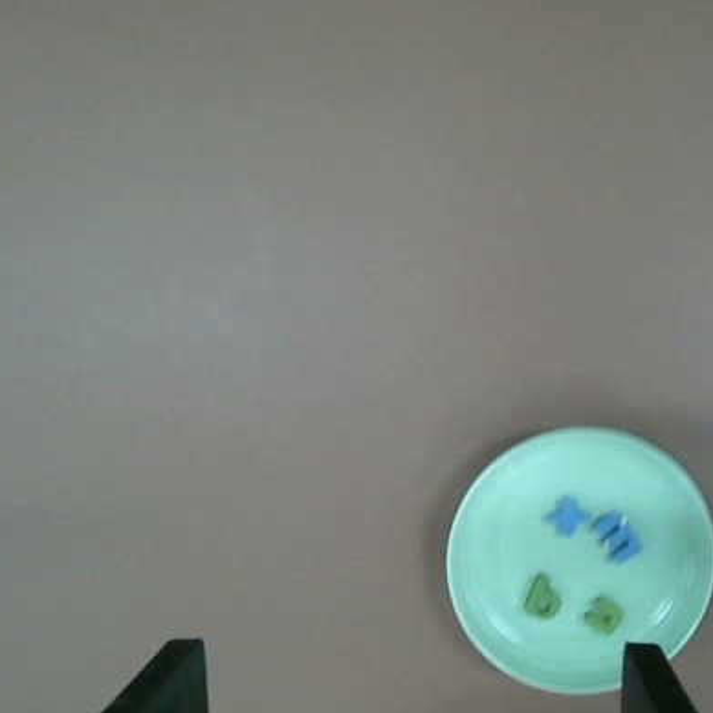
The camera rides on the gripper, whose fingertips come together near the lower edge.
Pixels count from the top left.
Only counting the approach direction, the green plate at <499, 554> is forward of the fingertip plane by 37.7 cm.
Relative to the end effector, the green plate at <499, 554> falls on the right.
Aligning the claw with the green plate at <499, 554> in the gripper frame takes 4.1 cm to the right and 7.8 cm down.
